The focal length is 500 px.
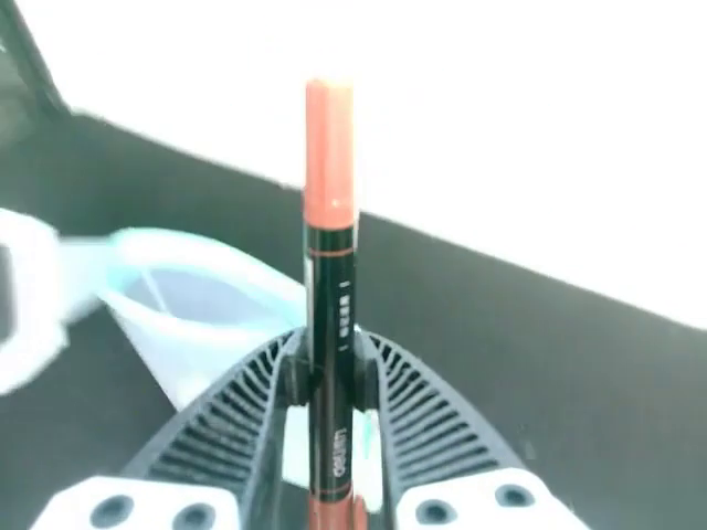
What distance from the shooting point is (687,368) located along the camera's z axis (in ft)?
1.350

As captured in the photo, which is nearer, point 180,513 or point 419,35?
point 180,513

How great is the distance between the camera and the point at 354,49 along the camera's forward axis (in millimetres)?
410

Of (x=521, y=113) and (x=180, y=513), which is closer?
(x=180, y=513)

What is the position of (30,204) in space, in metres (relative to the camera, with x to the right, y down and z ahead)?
(-0.369, -0.067, 0.549)

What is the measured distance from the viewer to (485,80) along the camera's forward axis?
1.228ft

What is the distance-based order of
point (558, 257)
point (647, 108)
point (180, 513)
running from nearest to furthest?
point (180, 513) < point (647, 108) < point (558, 257)

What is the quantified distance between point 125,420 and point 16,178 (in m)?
0.365

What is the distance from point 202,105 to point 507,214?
36.5 cm

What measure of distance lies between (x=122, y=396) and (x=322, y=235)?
361 mm

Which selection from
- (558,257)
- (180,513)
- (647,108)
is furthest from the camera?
(558,257)

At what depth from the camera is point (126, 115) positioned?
0.659 meters

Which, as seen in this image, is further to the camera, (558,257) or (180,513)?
(558,257)

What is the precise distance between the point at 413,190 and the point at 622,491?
0.306 m

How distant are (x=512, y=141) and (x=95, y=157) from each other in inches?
19.31

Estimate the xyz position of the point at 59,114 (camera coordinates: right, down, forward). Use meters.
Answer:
(-0.409, -0.202, 0.666)

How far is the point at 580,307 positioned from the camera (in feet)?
1.473

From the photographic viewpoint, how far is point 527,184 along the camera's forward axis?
0.425 meters

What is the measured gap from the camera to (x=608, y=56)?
0.322m

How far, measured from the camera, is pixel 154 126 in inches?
25.37

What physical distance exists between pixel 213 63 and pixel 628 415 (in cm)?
50.0

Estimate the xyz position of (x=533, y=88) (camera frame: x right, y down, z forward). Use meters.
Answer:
(0.121, -0.127, 0.361)

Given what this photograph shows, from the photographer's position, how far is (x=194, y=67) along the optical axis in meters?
0.535
